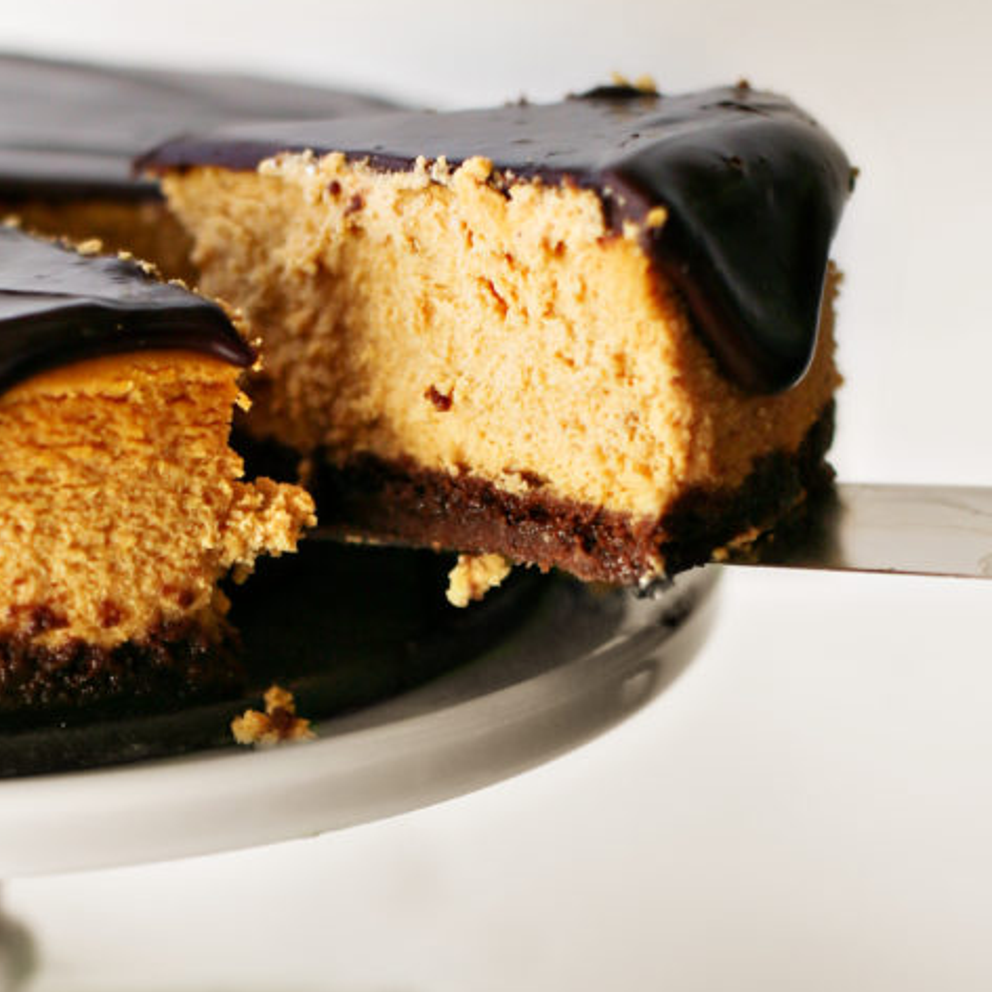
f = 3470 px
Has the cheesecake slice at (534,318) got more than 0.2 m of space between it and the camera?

Yep

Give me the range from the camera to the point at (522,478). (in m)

0.491 m

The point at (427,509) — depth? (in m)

0.513 m

